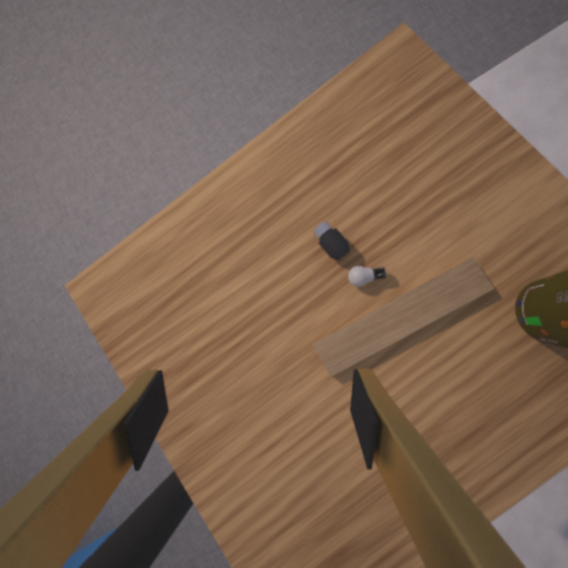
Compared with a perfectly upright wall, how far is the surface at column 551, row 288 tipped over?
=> approx. 5 deg
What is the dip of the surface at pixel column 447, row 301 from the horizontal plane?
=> approx. 0 deg
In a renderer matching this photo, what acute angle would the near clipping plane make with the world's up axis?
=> approx. 80 deg
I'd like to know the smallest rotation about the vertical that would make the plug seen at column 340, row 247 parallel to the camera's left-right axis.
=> approx. 52 deg
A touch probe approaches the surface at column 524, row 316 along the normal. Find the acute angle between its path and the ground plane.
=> approx. 6 deg
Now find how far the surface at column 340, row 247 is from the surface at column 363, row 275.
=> approx. 3 cm
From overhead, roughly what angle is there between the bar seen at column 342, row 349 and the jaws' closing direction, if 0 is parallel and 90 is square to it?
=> approx. 28 deg
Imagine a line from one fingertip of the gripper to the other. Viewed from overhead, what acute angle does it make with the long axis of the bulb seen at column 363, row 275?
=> approx. 7 deg
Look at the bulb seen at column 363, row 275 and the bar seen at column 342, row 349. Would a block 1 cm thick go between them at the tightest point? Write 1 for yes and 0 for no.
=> 1
